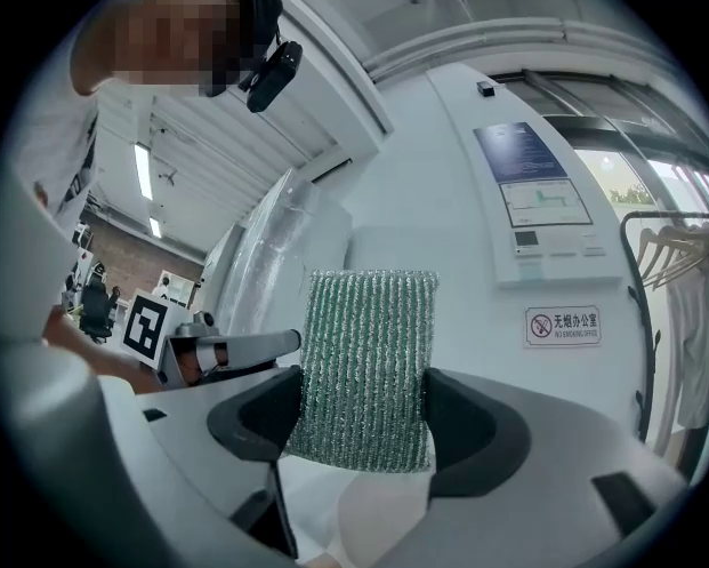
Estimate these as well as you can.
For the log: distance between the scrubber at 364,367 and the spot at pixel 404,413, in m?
0.032 m.
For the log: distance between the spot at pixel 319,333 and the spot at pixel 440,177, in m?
0.897 m.
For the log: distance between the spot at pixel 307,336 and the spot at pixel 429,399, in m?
0.075 m.
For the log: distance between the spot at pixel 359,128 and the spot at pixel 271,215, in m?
0.938 m.
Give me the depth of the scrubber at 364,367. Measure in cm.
8.5 cm.
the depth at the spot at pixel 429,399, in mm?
71 mm.
